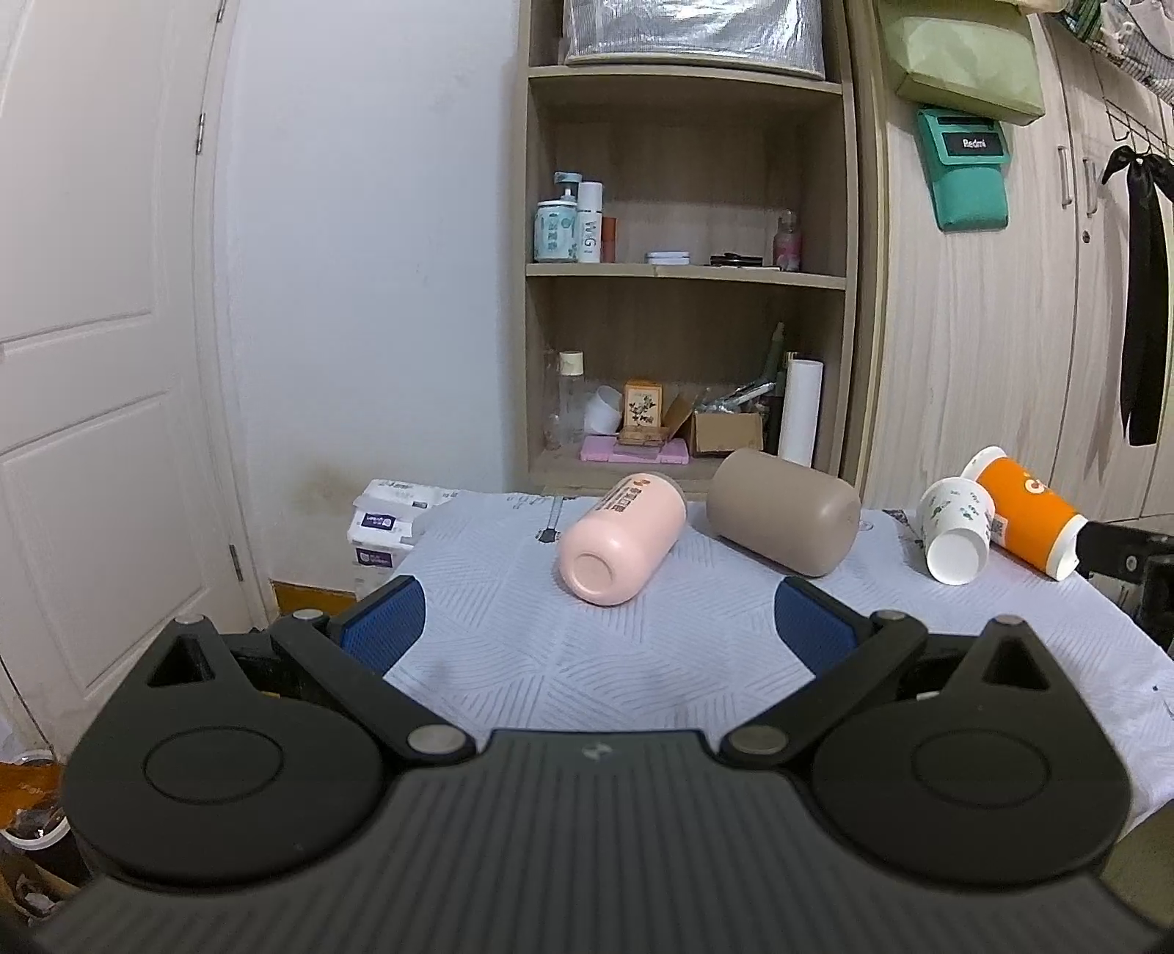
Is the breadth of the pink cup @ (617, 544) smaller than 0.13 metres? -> Yep.
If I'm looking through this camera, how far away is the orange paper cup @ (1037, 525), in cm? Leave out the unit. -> 35.4
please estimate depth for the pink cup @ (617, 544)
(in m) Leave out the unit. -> 0.330
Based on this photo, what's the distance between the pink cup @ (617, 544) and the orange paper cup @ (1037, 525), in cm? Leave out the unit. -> 37.0
